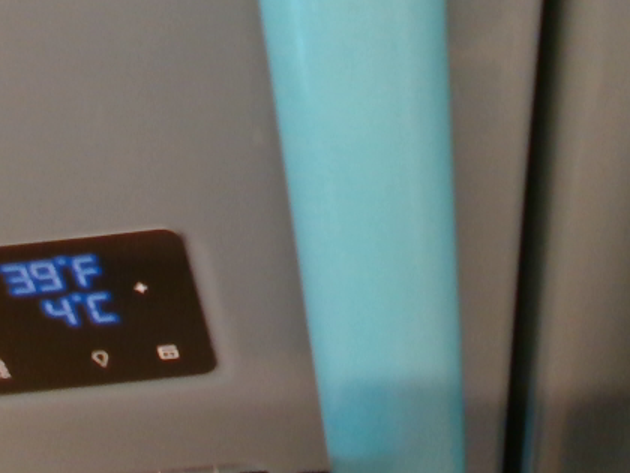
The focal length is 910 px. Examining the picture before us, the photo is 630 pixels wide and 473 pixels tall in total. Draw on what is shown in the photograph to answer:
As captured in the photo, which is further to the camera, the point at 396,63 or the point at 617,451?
the point at 617,451

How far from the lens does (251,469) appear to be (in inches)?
7.01

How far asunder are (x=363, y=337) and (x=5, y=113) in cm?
6.2

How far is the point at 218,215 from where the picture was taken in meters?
0.143

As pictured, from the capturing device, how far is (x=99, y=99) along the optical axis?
0.132 meters

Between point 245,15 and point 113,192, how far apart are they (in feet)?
0.122

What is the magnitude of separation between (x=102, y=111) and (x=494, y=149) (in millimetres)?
57

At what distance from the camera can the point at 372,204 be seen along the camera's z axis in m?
0.118

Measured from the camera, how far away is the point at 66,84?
0.131 metres

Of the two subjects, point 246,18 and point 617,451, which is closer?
point 246,18

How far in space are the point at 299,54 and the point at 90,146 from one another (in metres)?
0.043

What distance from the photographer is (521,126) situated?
0.131 metres

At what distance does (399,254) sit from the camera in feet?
0.399

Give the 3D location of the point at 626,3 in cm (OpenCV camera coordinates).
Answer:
(3.8, -2.9, 11.4)

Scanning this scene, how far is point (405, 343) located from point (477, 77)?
0.124ft

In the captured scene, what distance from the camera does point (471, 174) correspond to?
135mm

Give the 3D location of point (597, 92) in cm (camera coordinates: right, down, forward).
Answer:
(3.7, -1.9, 12.2)

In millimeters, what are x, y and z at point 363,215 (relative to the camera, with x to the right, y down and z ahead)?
(6, -3, 119)

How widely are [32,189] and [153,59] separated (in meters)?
0.031

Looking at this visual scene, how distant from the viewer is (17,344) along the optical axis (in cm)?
16.1
